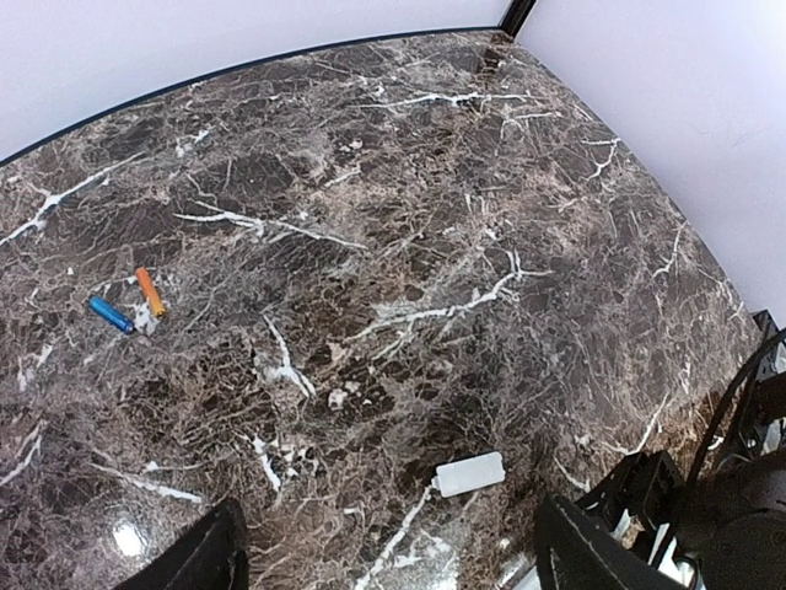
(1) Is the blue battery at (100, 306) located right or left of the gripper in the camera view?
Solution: left
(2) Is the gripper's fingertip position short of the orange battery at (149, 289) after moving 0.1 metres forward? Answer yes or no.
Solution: yes
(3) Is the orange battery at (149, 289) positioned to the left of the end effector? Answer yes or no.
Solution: yes
